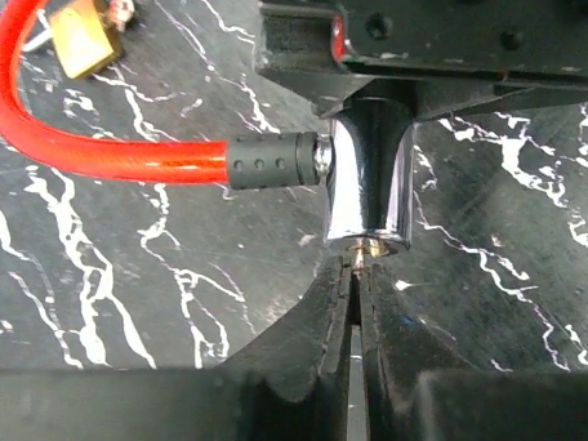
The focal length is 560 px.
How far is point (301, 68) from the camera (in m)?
0.09
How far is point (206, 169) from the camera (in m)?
0.16
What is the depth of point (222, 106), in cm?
27.3
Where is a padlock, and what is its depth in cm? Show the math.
Location: (87, 44)
Edge pixels: (67, 4), (102, 67)
Span in pixels = √((102 − 67)² + (67 − 4)²) = 72 px
Physical span ≈ 3.8 cm
Depth = focal length × physical span / span in pixels = 560 × 3.8 / 72 = 29.6 cm
